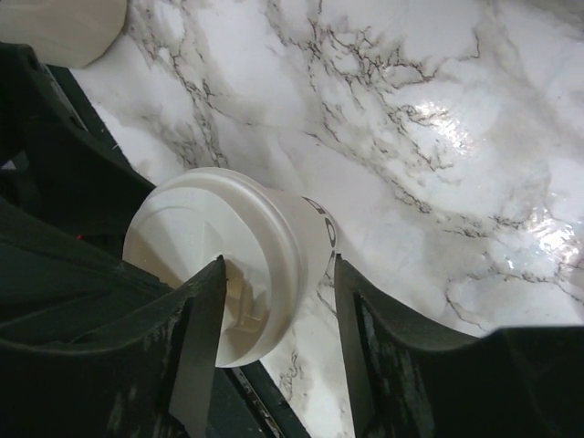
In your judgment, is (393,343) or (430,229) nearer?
(393,343)

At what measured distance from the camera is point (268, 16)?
0.259 m

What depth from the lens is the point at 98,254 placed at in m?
0.130

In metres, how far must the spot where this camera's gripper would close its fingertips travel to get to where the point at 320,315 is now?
0.126

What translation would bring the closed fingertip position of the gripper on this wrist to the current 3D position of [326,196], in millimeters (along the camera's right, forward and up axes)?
(28, 104, 37)

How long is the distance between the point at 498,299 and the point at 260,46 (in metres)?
0.236

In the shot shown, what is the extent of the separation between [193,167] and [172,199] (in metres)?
0.151

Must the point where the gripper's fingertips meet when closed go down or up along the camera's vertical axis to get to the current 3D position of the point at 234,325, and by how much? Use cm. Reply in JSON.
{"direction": "down", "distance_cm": 2.3}

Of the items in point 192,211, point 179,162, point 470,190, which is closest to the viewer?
point 192,211

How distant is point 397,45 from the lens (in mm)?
226

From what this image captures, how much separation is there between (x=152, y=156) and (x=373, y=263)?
0.681 feet

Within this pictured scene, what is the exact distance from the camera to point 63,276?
124 mm

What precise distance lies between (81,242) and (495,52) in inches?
9.23

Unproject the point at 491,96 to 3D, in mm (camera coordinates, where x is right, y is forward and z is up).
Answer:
(116, 209, 73)

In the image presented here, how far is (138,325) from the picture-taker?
0.273 feet

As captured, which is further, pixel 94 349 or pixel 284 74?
pixel 284 74

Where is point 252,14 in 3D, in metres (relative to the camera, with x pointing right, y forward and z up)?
(-0.031, 0.263, 0.153)

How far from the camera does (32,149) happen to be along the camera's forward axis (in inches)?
7.04

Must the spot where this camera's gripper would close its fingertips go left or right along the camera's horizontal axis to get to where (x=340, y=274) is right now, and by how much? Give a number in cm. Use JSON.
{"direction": "right", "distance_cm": 2.3}

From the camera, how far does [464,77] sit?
0.213m

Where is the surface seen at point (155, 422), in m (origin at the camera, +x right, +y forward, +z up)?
(-0.029, 0.074, -0.042)

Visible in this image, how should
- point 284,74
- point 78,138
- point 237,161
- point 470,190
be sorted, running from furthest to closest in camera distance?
point 237,161 → point 284,74 → point 470,190 → point 78,138

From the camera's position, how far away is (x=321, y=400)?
0.267 meters

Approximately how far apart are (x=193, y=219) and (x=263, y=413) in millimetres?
218

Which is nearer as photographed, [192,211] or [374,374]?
[374,374]

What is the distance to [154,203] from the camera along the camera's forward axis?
155mm

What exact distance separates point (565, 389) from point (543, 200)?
212 mm
